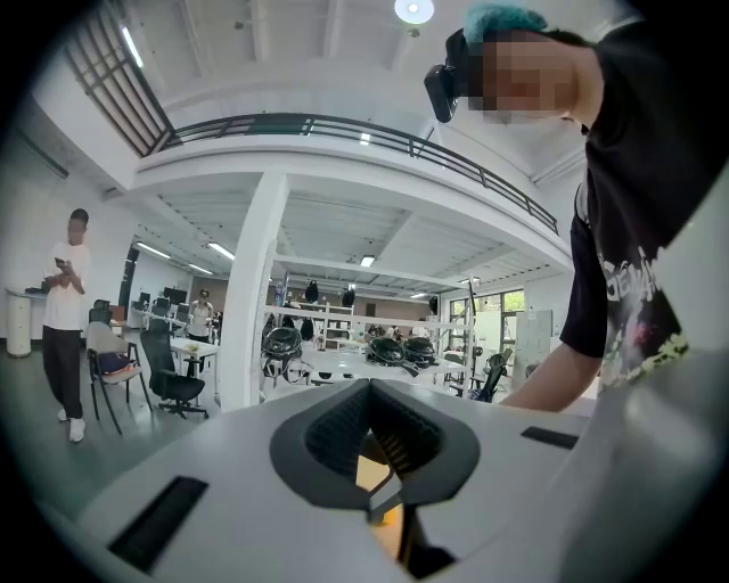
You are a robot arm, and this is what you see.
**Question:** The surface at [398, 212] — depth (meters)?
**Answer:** Its depth is about 2.21 meters.

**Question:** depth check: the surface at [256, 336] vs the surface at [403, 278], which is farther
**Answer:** That would be the surface at [403, 278].

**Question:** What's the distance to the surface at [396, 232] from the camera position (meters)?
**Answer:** It's roughly 2.43 meters from the lens.

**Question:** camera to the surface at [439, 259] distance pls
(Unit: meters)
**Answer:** Close to 3.56 meters.

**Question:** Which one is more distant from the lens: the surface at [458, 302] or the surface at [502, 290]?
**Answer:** The surface at [458, 302] is farther.

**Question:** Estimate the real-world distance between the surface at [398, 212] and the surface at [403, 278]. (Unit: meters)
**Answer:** Close to 1.08 meters.

